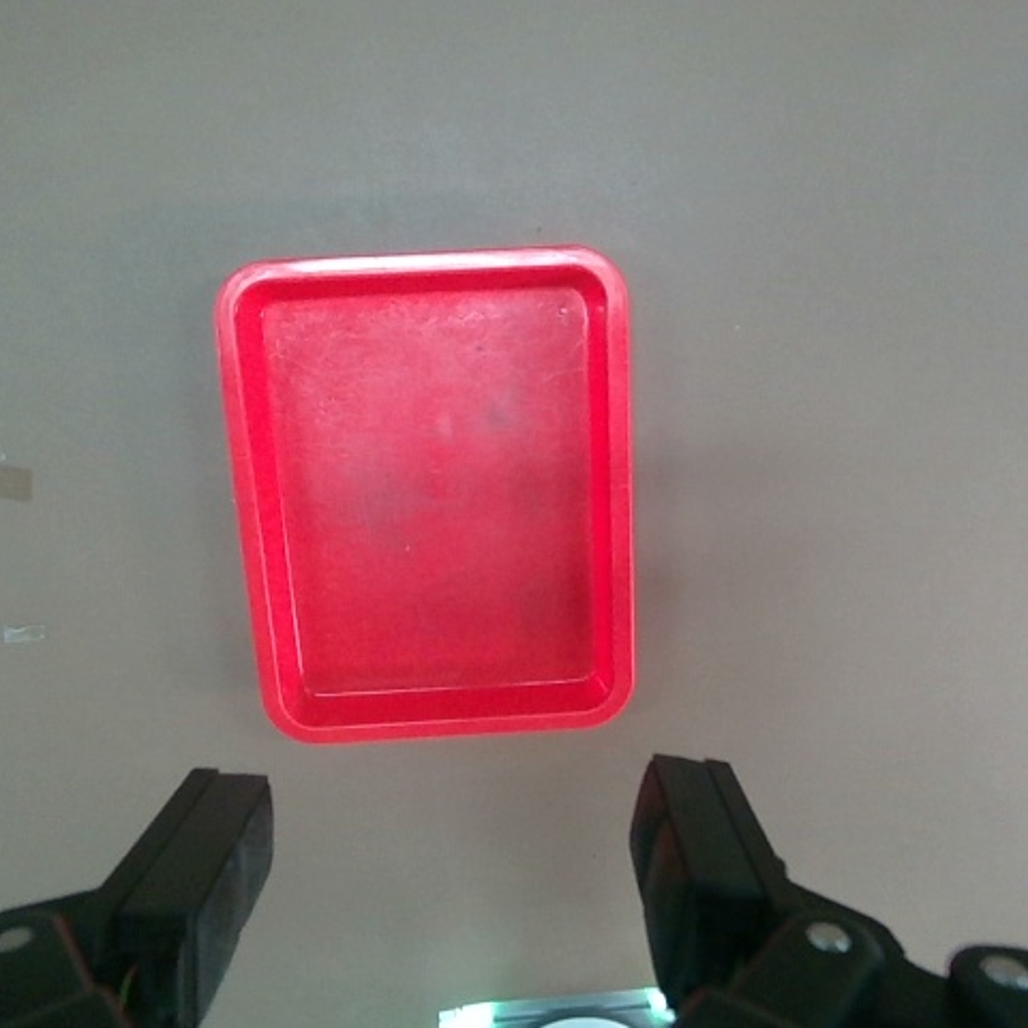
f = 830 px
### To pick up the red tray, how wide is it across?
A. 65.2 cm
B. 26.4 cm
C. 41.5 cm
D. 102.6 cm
B

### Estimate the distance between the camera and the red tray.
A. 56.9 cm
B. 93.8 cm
A

